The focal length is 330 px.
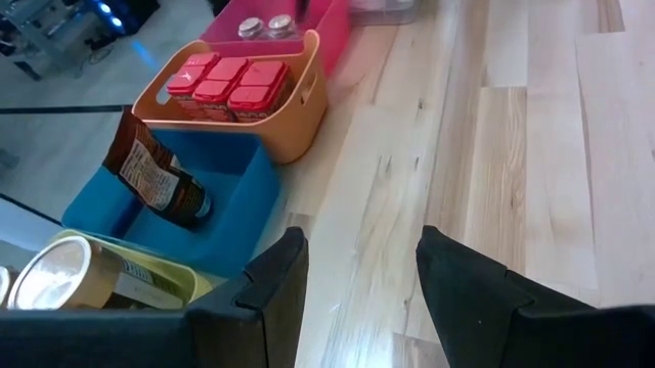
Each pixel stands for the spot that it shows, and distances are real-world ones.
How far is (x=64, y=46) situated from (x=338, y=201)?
12.430 feet

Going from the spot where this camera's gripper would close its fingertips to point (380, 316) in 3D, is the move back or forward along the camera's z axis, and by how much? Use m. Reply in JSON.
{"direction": "forward", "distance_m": 0.143}

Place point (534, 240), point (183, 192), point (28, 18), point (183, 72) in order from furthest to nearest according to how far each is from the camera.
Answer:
point (28, 18) > point (183, 72) > point (183, 192) > point (534, 240)

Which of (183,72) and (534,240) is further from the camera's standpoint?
(183,72)

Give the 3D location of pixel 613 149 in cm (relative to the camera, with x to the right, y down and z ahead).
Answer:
(23.6, -3.1, 27.3)

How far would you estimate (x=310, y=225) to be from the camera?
0.317m

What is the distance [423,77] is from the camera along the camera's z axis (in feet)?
1.269

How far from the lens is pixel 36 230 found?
5.027 feet

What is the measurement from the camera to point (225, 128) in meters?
0.310

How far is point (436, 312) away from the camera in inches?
3.50

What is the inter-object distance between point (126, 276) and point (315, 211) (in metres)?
0.164

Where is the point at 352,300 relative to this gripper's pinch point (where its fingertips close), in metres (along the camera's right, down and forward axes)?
(0.008, 0.071, 0.156)

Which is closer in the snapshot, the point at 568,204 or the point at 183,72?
the point at 568,204

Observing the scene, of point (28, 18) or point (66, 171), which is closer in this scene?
point (66, 171)

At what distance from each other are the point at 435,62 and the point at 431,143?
0.128 m

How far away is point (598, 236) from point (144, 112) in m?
0.456

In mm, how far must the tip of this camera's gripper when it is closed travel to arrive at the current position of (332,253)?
188

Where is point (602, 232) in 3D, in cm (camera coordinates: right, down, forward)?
(20.0, 3.3, 24.0)

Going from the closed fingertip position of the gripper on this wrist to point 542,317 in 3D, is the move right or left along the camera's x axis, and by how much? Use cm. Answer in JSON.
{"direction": "right", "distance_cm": 2.3}

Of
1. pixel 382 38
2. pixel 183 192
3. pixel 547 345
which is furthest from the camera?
pixel 382 38

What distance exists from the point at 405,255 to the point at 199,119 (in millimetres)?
279

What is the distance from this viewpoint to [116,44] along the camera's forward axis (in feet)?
10.039

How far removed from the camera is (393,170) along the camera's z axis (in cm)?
32.5

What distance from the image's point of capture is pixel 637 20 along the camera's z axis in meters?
0.344

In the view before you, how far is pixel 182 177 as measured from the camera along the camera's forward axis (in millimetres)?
331

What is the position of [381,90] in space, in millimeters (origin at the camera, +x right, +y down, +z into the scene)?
(61, -116, 395)

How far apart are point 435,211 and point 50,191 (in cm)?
247.1
